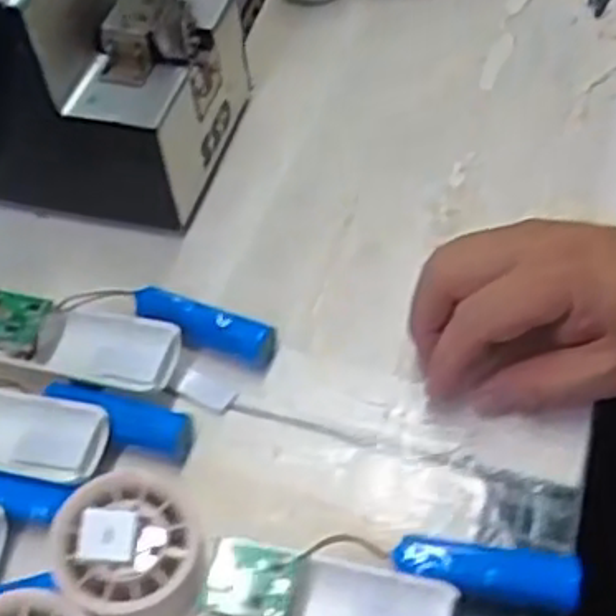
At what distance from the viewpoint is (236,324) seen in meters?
0.46

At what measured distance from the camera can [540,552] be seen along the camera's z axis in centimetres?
39.0

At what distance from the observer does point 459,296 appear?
419mm

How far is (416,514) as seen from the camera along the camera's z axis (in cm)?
41.9

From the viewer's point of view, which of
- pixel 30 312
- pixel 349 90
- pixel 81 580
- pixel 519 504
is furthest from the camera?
pixel 349 90

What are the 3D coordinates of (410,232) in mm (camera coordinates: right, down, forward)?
(56, -42, 517)

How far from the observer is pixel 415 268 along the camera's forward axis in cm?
50.5

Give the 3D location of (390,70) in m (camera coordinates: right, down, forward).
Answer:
(0.053, -0.152, 0.600)

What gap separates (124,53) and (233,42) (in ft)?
0.24

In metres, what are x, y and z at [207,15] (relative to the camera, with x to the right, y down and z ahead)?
(-0.055, -0.159, 0.509)

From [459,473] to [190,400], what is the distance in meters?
0.13

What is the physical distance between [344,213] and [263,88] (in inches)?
4.39

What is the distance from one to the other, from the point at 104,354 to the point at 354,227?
150 millimetres

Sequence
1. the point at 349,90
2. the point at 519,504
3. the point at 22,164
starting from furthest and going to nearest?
the point at 349,90 → the point at 22,164 → the point at 519,504

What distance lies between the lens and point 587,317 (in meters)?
0.41

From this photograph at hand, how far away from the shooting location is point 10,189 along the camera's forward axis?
0.54m

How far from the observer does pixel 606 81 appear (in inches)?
22.24

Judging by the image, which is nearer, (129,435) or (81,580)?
(81,580)

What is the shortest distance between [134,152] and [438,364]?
0.19 meters

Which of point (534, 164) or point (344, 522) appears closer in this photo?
point (344, 522)

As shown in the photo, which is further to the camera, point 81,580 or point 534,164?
point 534,164

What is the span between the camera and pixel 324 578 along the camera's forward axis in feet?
1.26

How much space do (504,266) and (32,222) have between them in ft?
0.91
